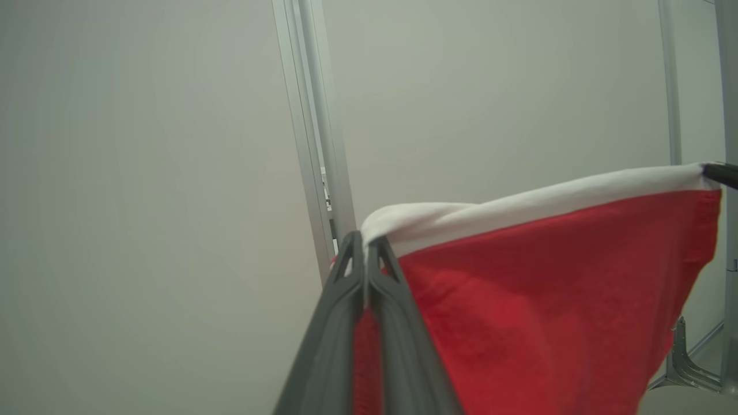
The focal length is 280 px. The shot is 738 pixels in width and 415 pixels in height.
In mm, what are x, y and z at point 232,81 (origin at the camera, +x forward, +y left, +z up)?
(400, 196, 192)

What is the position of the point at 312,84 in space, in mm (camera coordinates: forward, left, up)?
(435, 89, 203)

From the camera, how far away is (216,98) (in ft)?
1.30

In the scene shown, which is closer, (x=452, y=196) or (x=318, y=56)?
(x=318, y=56)

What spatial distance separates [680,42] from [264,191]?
849mm

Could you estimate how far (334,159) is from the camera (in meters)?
0.46

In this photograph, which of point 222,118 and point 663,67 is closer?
point 222,118

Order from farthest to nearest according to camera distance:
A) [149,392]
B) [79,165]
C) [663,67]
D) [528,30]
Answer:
1. [663,67]
2. [528,30]
3. [149,392]
4. [79,165]

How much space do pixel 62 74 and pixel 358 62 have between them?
396mm

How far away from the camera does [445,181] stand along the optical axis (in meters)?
0.49

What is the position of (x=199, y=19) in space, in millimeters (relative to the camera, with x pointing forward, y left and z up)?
(377, 234, 269)

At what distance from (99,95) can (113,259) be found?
0.716ft

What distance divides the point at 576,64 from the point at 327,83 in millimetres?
469

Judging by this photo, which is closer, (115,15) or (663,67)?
(115,15)

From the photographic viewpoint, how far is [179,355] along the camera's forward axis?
0.40 metres

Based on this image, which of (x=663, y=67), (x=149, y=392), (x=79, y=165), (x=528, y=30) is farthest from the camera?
(x=663, y=67)

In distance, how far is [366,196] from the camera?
18.50 inches

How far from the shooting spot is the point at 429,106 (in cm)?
47.0

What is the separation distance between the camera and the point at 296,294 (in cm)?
46.2

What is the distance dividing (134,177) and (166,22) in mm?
212

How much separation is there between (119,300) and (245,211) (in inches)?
8.02

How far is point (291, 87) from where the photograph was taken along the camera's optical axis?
1.408 ft

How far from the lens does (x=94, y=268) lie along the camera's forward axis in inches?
14.10
